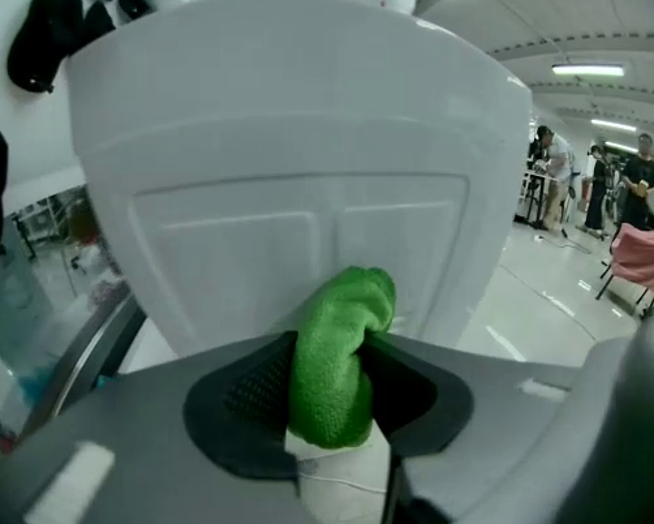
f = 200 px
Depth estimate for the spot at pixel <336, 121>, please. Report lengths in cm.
About 6.3 cm.

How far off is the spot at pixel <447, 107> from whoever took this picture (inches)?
About 2.6 in.

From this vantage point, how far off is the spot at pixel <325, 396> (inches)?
About 3.0 in.

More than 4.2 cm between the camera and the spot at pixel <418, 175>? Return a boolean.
True

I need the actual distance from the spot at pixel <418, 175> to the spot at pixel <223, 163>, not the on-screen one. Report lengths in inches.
About 3.4 in.

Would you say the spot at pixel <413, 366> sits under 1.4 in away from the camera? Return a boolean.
False

